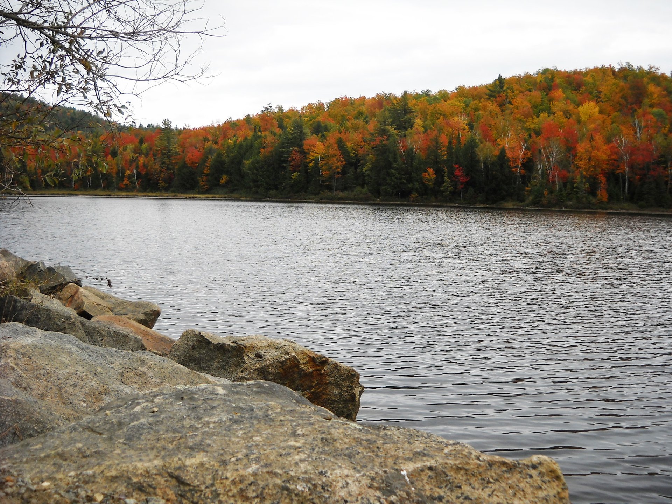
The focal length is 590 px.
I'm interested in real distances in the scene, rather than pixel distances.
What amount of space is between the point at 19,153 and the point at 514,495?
6.59 metres

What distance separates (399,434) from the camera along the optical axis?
202 inches

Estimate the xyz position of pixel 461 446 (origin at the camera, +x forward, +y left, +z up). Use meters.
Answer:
(4.82, -1.02, -1.59)

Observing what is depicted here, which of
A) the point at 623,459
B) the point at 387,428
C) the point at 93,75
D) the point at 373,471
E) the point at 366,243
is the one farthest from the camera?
the point at 366,243

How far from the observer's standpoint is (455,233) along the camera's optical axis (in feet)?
185

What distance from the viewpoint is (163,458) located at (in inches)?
171

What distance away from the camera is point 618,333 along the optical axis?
60.2 feet

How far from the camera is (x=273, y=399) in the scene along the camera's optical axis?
564 centimetres

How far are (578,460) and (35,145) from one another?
883cm

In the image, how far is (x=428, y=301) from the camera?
23.1m

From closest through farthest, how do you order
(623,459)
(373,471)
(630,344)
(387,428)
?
(373,471) → (387,428) → (623,459) → (630,344)

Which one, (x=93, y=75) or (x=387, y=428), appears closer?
(x=387, y=428)

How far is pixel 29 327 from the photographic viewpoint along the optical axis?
745 cm

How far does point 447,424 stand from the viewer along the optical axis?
10719mm

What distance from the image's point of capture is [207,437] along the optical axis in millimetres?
4633

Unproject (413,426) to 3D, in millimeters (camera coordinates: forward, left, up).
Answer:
(10562, -1393, -3114)

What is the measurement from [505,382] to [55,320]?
9383 millimetres

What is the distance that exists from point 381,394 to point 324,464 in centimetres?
827

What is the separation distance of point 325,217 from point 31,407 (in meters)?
73.3

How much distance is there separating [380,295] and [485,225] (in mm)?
45710

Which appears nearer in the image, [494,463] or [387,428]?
[494,463]

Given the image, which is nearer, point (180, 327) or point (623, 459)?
point (623, 459)

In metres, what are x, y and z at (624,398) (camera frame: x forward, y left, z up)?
(12.41, -6.06, -3.08)
